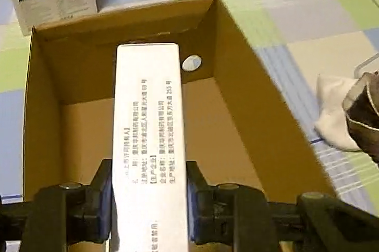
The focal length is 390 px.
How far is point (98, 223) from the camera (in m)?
0.11
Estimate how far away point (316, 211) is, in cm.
8.0
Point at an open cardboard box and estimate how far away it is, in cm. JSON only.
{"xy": [258, 78], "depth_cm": 35.2}
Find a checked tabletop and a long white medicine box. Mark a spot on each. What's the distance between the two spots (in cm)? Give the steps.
Checked tabletop: at (344, 15), depth ≈ 59.8 cm
Long white medicine box: at (147, 140), depth ≈ 14.0 cm
Difference across the image ≈ 35.2 cm
Depth difference = 59.8 - 14.0 = 45.8 cm
Straight-line distance = √(difference across the image² + depth difference²) = √(35.2² + 45.8²) = 57.8 cm
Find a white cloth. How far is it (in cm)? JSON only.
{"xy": [331, 108], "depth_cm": 42.2}
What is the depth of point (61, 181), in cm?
39.7
